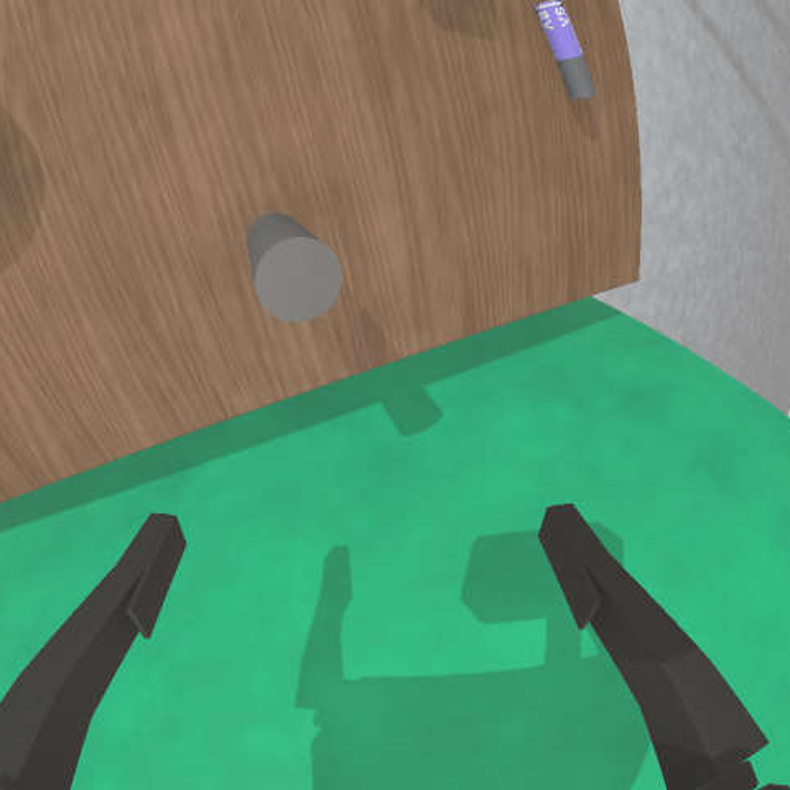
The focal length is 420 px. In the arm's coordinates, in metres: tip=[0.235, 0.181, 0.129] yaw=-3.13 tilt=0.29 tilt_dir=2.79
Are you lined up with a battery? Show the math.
Battery: pixel (565, 48)
Where the gripper would land: (285, 326)
Gap right in the picture ~ 0.168 m
Gap up in the picture ~ 0.170 m
Picture right, in the arm's axes = (cos(yaw), sin(yaw)) = (cos(-3.13), sin(-3.13)) = (-1.000, -0.012)
Picture up, in the arm's axes = (-sin(yaw), cos(yaw)) = (0.012, -1.000)
Move = gap right * picture right + gap up * picture up = 0.168 * (-1.000, -0.012) + 0.170 * (0.012, -1.000) = (-0.166, -0.172) m
Target = tip + move = (0.235, 0.181) + (-0.166, -0.172) = (0.069, 0.009) m
Distance to move = sqrt((-0.166)**2 + (-0.172)**2) = 0.239 m
Lined up (within 0.02 m)? 0.239 >= 0.02, so no
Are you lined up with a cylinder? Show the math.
Cylinder: pixel (292, 269)
Where the gripper would land: (285, 326)
Gap right in the picture ~ -0.003 m
Gap up in the picture ~ 0.052 m
Picture right, in the arm's axes = (cos(yaw), sin(yaw)) = (cos(-3.13), sin(-3.13)) = (-1.000, -0.012)
Picture up, in the arm's axes = (-sin(yaw), cos(yaw)) = (0.012, -1.000)
Move = gap right * picture right + gap up * picture up = -0.003 * (-1.000, -0.012) + 0.052 * (0.012, -1.000) = (0.004, -0.052) m
Target = tip + move = (0.235, 0.181) + (0.004, -0.052) = (0.239, 0.129) m
Distance to move = sqrt(0.004**2 + (-0.052)**2) = 0.052 m
Lined up (within 0.02 m)? 0.052 >= 0.02, so no
